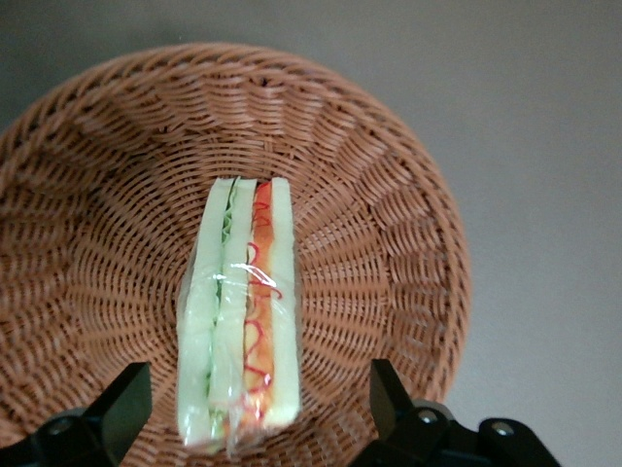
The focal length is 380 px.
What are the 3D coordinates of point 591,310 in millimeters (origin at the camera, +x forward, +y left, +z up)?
(299, -222, -58)

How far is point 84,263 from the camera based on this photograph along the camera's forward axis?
9.42 inches

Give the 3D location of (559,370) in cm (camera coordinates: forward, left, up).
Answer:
(30.3, -19.9, -10.6)

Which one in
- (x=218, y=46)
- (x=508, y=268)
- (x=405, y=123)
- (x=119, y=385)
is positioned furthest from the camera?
(x=508, y=268)

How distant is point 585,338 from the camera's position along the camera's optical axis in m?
0.302

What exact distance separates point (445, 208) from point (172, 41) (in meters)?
0.205

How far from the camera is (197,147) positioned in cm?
24.1

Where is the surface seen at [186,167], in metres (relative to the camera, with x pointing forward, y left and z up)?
(0.241, 0.082, 0.045)

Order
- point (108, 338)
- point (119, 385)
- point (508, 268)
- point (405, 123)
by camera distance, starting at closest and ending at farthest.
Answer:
1. point (119, 385)
2. point (108, 338)
3. point (405, 123)
4. point (508, 268)

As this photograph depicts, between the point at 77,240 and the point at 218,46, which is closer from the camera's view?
the point at 218,46

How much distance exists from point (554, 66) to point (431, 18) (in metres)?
0.098

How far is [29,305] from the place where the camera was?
0.736 feet

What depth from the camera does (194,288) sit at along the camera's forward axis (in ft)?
0.586

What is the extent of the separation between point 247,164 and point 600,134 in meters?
0.263

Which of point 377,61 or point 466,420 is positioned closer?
point 377,61

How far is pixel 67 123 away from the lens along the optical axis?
0.644 ft

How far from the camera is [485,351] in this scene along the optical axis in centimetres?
29.4

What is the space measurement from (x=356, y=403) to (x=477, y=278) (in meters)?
0.129

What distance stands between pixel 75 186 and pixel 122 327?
0.093 metres

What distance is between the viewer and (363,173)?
242 millimetres

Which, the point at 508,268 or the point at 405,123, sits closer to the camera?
the point at 405,123

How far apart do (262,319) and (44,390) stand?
16.2cm

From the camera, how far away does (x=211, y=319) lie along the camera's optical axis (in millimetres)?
169
